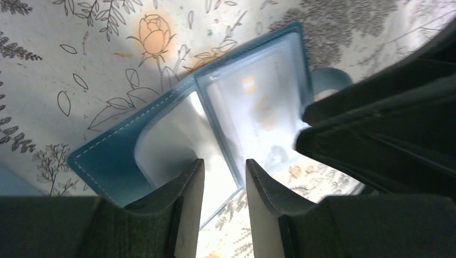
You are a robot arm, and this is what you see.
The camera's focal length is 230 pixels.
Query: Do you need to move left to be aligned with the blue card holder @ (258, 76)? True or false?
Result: False.
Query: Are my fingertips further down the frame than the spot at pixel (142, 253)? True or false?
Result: False.
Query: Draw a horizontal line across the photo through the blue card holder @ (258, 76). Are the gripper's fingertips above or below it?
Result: Below.
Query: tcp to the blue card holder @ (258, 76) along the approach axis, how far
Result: 4.5cm.
